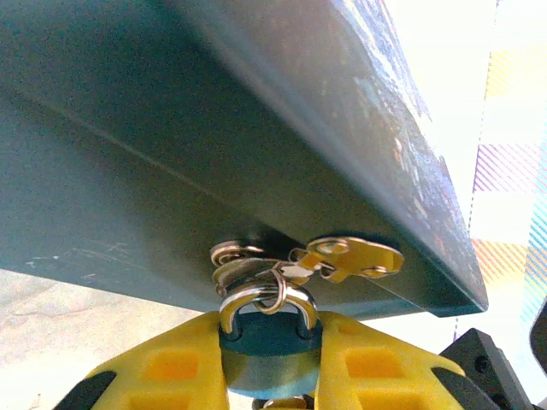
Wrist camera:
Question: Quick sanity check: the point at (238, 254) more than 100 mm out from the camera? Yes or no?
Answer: no

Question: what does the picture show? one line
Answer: A wrist-camera view of yellow gripper fingers at a small bluish padlock beside a dark box with metal fittings.

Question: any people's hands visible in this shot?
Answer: No, there are no human hands in view.

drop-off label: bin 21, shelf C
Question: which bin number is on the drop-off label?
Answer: bin 21

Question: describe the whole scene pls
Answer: A big dark blue-grey box with scuffed edges fills the upper part of the view, with metal fittings on its side. Yellow gripper fingers at the bottom are around a small padlock next to those fittings. There's a pale surface at lower left and a light plaid pattern along the right side.

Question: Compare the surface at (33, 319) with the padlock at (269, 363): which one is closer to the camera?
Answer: padlock at (269, 363)

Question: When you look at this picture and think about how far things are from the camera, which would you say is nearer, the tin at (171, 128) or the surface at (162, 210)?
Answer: tin at (171, 128)

